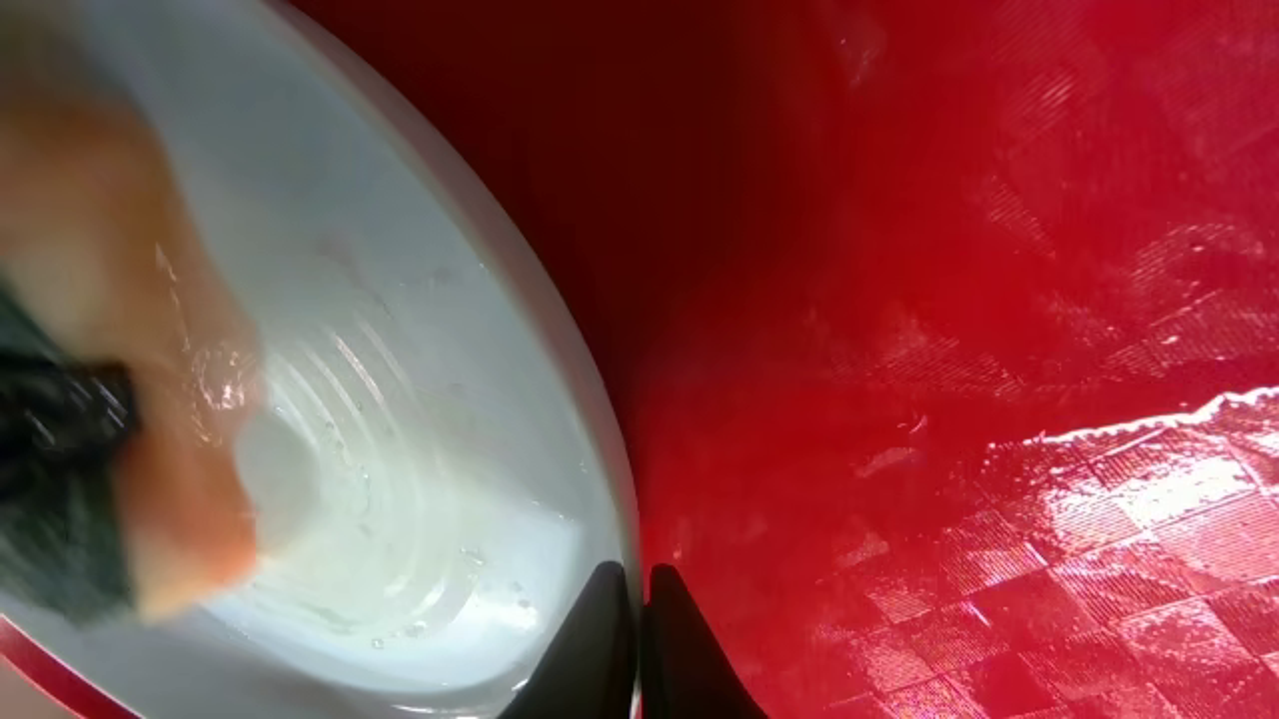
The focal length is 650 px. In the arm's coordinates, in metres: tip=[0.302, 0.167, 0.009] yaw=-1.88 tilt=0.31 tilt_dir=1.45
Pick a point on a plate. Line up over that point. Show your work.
Plate: at (432, 458)
Spot straight below the gripper: (660, 526)
Gap right in the image: about -0.040 m
Gap up in the image: about 0.007 m
Image right, in the arm's axes = (cos(yaw), sin(yaw)) = (cos(-1.88), sin(-1.88)) = (-0.304, -0.953)
Image up, in the arm's axes = (-sin(yaw), cos(yaw)) = (0.953, -0.304)
Move = gap right * image right + gap up * image up = -0.040 * (-0.304, -0.953) + 0.007 * (0.953, -0.304) = (0.019, 0.036) m
Target = tip + move = (0.302, 0.167) + (0.019, 0.036) = (0.321, 0.203) m
Distance to move = sqrt(0.019^2 + 0.036^2) = 0.041 m
Lined up to begin with (within 0.02 m)? 0.041 >= 0.02, so no
